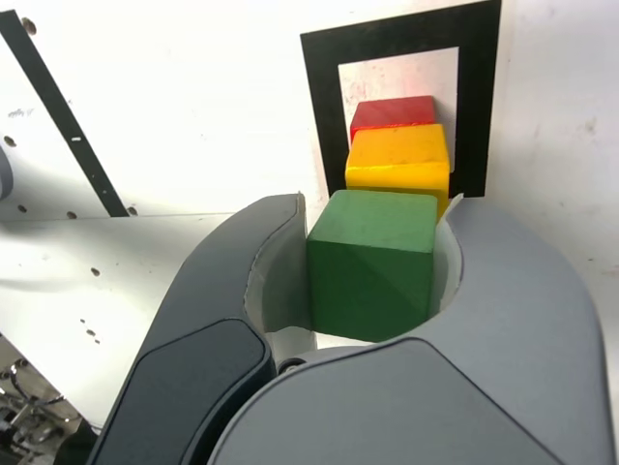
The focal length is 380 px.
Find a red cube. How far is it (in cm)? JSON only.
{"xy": [409, 110], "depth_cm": 19.0}
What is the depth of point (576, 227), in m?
0.230
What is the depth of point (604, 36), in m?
0.172
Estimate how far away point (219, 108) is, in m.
0.235
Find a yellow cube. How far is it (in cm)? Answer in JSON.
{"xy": [404, 159], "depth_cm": 15.0}
